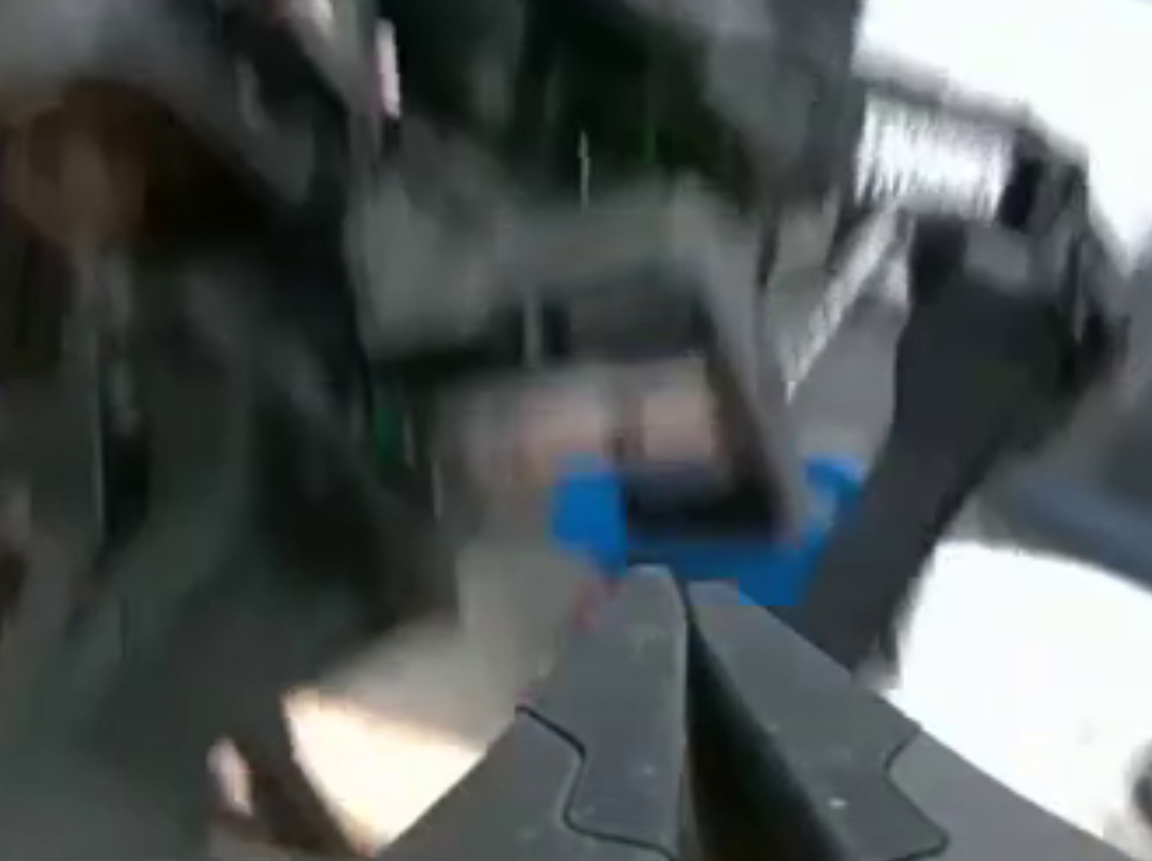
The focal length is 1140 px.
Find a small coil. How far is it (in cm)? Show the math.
Position in the image: (933, 148)
Endpoints: (928, 214), (941, 106)
Apparent size = sqrt((941 - 928)**2 + (214 - 106)**2) = 109 px
Actual size ~ 3.6 cm
Depth = focal length * actual size / apparent size = 1140 * 3.6 / 109 = 37.7 cm
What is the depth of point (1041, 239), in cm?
42.1
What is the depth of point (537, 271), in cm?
15.9
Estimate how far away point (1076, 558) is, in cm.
240.6
